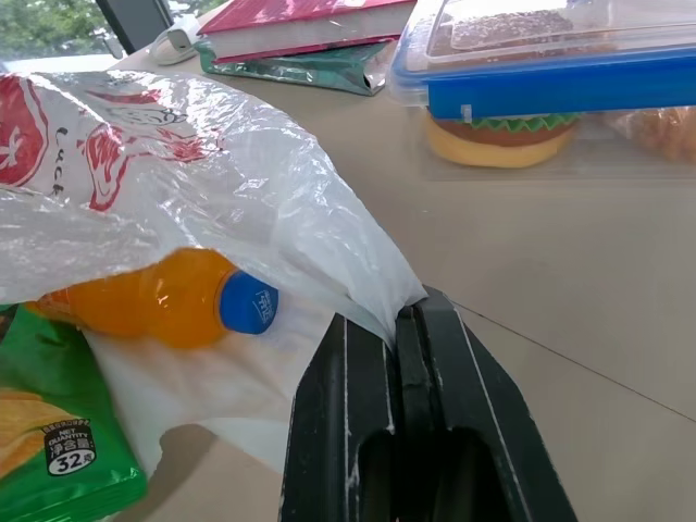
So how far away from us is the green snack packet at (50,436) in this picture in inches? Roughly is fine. 6 inches
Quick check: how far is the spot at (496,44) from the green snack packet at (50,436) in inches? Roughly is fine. 11 inches
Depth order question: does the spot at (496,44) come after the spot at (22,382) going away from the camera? yep
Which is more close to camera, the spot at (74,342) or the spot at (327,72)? the spot at (74,342)
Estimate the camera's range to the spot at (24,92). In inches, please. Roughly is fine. 7 inches
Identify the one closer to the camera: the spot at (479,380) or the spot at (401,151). the spot at (479,380)
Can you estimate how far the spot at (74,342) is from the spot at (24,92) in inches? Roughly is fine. 4 inches
